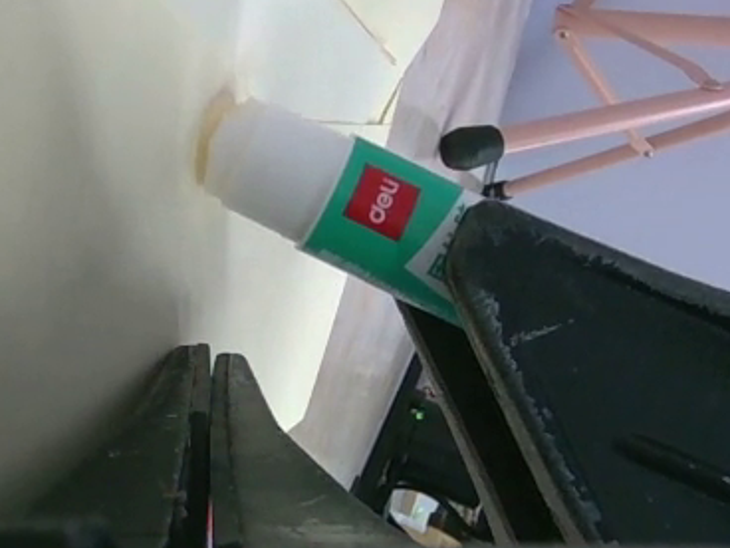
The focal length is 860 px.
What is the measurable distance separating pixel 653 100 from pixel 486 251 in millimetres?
371

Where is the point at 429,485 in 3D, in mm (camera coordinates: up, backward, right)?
(-142, -595, 40)

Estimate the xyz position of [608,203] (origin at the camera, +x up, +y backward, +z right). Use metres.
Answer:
(0.064, -0.829, 0.214)

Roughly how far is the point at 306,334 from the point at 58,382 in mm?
132

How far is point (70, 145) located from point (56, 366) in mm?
30

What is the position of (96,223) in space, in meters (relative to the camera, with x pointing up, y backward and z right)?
(0.006, -0.104, -0.034)

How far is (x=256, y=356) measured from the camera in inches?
7.67

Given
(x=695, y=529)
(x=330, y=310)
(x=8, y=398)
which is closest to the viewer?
(x=8, y=398)

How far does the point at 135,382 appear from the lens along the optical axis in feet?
0.433

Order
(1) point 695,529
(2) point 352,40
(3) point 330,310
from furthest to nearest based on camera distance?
(3) point 330,310, (2) point 352,40, (1) point 695,529

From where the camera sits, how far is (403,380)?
612 mm

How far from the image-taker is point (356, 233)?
0.127 metres

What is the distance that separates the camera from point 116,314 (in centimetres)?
11.8

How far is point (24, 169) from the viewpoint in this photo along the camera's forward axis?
8.6cm

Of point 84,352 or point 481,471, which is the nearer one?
point 84,352

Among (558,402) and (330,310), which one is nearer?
(558,402)

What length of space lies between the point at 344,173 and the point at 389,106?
0.413 feet

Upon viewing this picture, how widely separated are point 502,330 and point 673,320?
0.077ft

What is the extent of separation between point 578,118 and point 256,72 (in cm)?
32.8

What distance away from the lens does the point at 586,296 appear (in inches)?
4.92

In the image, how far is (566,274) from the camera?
0.125 m

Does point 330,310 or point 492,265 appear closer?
point 492,265

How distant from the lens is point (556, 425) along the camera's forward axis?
0.396 ft
